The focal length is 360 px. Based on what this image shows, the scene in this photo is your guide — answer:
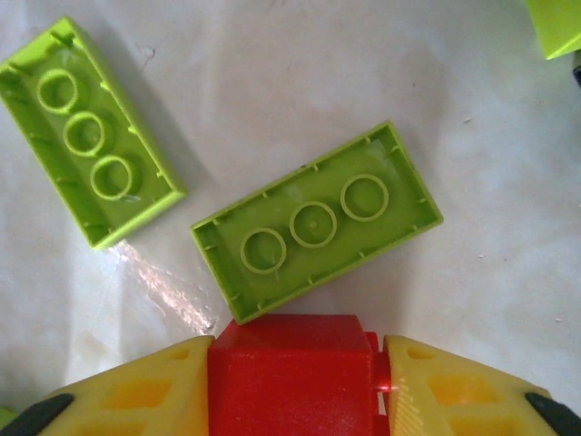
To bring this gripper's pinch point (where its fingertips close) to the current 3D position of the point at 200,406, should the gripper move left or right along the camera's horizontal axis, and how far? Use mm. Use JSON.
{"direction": "left", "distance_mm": 20}

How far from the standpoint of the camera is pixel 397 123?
11.0 centimetres

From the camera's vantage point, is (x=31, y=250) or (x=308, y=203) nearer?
(x=308, y=203)

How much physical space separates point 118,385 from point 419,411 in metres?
0.058

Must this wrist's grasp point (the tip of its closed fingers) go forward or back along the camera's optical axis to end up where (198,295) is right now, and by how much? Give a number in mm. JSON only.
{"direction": "forward", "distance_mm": 23}

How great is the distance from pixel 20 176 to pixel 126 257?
1.87 inches

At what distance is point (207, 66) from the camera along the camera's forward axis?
0.379 feet

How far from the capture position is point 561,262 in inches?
4.16

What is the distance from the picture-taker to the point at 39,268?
12.1 cm

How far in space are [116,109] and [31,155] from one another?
0.040 metres

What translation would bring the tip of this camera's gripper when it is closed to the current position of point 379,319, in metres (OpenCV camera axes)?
(0.027, -0.005, 0.017)

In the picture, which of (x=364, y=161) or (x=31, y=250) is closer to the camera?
(x=364, y=161)

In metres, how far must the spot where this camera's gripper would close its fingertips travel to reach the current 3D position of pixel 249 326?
0.015

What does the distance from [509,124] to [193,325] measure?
0.117 m

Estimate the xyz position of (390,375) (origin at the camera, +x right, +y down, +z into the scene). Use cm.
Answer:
(2.3, 3.5, 8.0)

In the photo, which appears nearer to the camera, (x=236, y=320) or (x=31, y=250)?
(x=236, y=320)

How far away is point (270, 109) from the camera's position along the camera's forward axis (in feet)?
0.373

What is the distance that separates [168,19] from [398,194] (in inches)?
3.68

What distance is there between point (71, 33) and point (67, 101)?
0.80 inches

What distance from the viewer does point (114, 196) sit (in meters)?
0.105

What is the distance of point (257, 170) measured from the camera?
11.4 cm

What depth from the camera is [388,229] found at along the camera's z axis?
0.099 metres

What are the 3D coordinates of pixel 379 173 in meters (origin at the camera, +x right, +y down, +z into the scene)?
(0.025, -0.013, 0.100)

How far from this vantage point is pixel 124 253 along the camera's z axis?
118 millimetres

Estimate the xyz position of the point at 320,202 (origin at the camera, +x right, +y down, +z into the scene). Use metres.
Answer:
(0.008, -0.005, 0.099)
